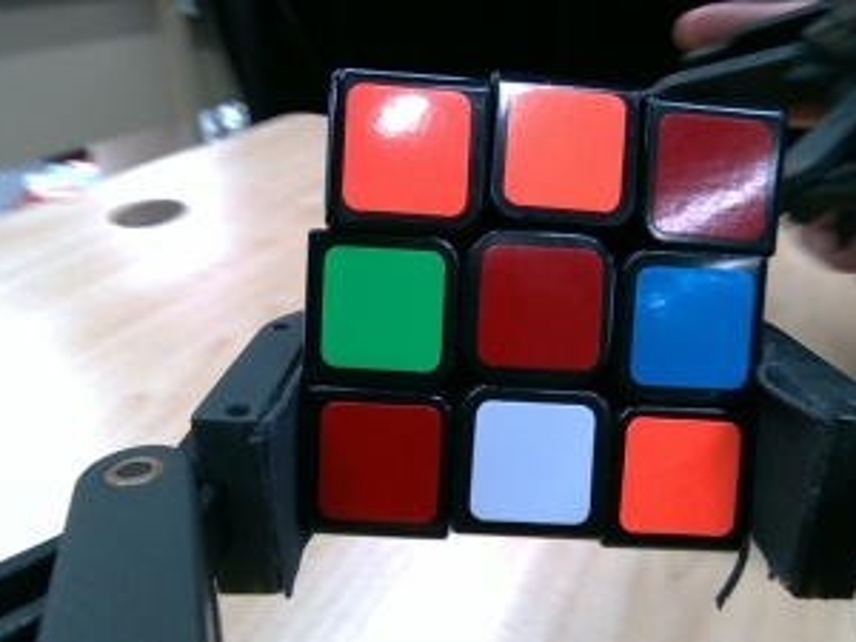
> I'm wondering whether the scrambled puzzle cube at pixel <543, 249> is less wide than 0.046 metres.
No
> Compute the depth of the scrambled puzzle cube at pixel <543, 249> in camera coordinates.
8.3 centimetres
